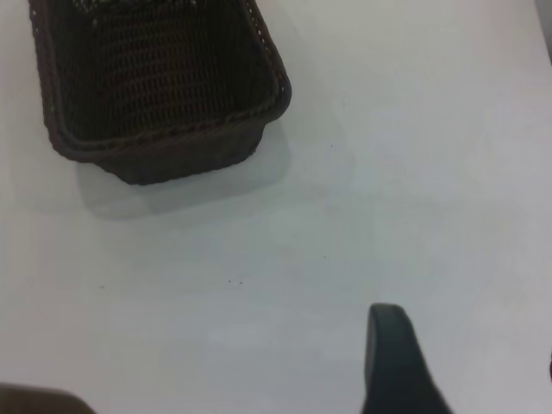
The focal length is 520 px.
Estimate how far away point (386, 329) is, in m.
0.109
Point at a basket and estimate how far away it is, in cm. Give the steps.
Location: (172, 142)
Edge pixels: (40, 92), (291, 92)
Size in the image = 291 - 40 = 251 px
Actual size ≈ 19.8 cm
Depth = focal length × actual size / size in the image = 520 × 19.8 / 251 = 41.0 cm
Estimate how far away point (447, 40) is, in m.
0.618
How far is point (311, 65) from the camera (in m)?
0.590
